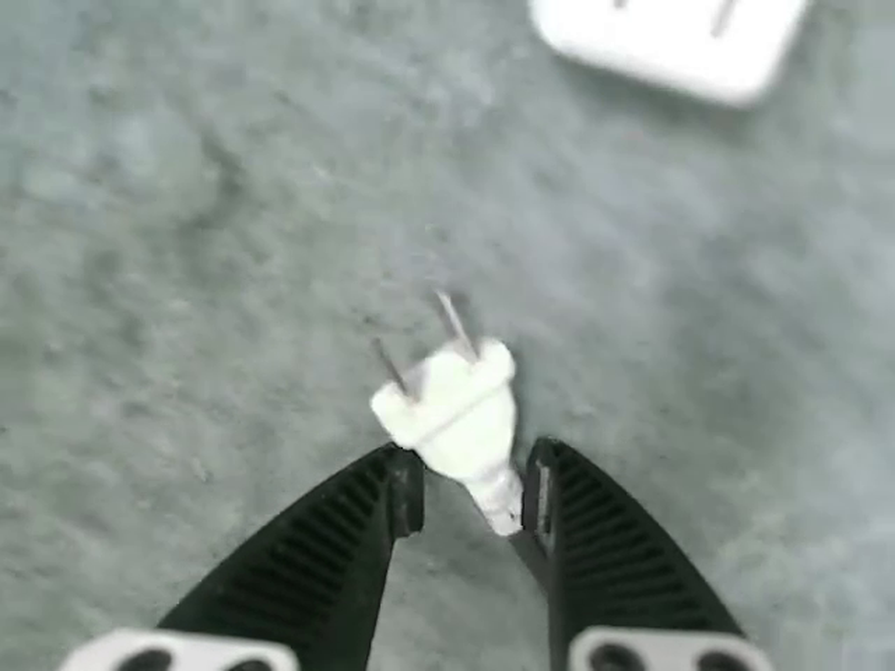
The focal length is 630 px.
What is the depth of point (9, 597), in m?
0.151
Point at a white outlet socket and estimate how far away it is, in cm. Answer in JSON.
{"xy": [670, 39], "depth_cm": 7.8}
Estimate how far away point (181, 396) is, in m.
0.125
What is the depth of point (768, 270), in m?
0.110
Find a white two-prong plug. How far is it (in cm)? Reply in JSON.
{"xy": [445, 396], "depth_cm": 11.2}
